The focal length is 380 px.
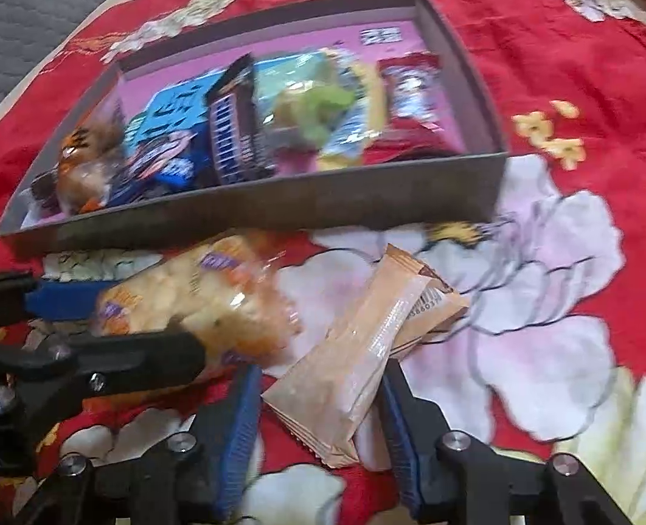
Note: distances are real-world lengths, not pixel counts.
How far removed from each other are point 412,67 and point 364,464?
19.2 cm

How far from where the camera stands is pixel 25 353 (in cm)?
7.2

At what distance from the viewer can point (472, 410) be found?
0.349 ft

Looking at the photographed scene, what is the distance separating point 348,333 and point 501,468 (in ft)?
0.21

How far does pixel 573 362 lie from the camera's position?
0.10 m

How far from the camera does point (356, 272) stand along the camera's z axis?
0.15 metres

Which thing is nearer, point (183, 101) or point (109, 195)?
point (109, 195)

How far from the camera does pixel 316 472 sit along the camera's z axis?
0.344ft

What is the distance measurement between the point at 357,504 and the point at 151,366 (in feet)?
0.24

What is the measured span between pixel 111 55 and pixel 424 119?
45.8 centimetres

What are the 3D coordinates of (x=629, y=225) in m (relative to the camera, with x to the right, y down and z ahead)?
(0.134, -0.017, 0.122)

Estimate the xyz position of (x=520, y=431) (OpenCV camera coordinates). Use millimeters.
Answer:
(63, 53, 97)

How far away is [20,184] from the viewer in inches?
8.08

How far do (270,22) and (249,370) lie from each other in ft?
0.97

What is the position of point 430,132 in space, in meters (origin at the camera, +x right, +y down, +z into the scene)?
(0.042, -0.050, 0.134)

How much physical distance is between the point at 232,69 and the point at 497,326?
0.18m

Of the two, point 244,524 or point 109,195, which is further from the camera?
point 109,195

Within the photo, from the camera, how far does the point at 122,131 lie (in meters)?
0.18

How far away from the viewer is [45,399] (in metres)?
0.06

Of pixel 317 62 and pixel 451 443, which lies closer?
pixel 451 443

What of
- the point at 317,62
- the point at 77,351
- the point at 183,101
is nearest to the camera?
the point at 77,351

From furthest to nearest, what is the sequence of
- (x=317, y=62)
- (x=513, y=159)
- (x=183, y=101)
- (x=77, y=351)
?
(x=183, y=101), (x=317, y=62), (x=513, y=159), (x=77, y=351)

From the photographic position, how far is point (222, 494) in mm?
65
